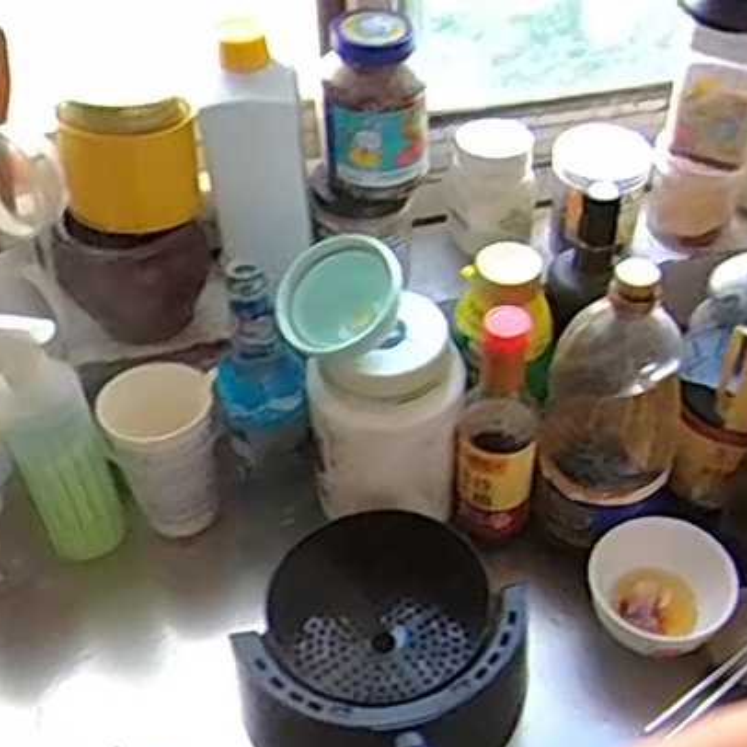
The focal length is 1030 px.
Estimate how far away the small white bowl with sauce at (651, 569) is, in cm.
83.6
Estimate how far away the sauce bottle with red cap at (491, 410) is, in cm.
82.2
